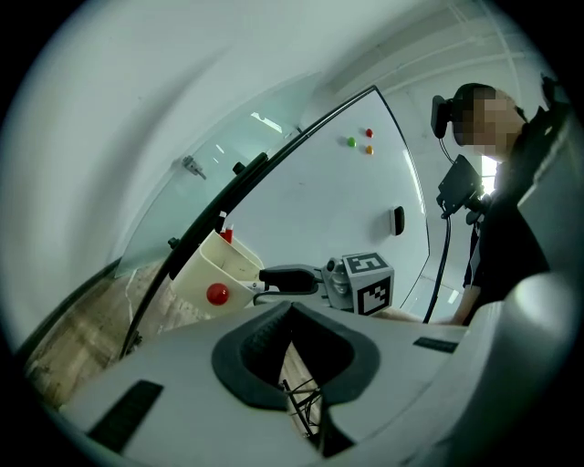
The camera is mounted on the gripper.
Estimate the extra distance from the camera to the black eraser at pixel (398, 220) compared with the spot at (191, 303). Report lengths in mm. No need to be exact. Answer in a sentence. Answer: The black eraser at pixel (398, 220) sits deeper in the scene than the spot at (191, 303), by 273 mm.
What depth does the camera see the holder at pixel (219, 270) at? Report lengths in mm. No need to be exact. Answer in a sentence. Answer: From the viewpoint of this photo, the holder at pixel (219, 270) is 174 mm away.
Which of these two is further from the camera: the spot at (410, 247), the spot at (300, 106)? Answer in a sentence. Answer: Ranking the spot at (410, 247) and the spot at (300, 106) by depth, the farther comes out as the spot at (300, 106).
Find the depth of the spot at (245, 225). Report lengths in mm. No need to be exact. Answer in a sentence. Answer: From the viewpoint of this photo, the spot at (245, 225) is 276 mm away.
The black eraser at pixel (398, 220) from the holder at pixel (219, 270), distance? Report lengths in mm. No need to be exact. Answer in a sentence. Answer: A straight line from the black eraser at pixel (398, 220) to the holder at pixel (219, 270) would be 570 mm long.
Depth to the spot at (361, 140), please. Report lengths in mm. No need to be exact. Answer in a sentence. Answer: The scene depth at the spot at (361, 140) is 339 mm.
